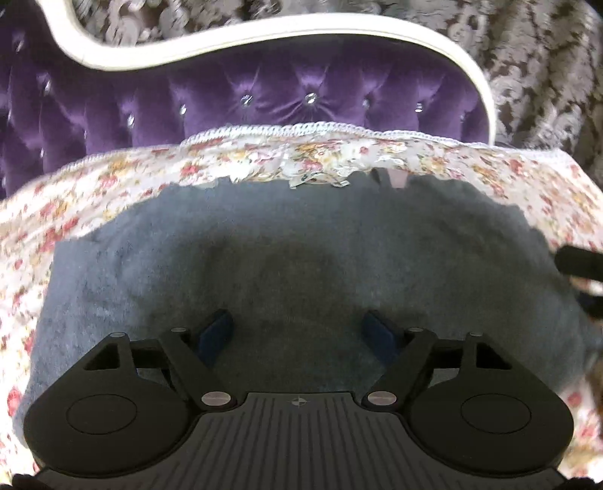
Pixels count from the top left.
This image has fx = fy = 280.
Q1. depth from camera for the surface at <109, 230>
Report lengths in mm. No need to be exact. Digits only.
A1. 198

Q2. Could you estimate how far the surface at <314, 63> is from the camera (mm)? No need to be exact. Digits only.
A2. 325

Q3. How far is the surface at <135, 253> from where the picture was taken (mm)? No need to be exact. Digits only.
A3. 180

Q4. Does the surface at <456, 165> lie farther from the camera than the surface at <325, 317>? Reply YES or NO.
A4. YES

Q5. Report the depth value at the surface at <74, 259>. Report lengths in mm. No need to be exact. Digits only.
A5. 170

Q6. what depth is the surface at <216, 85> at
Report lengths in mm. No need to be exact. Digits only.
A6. 332

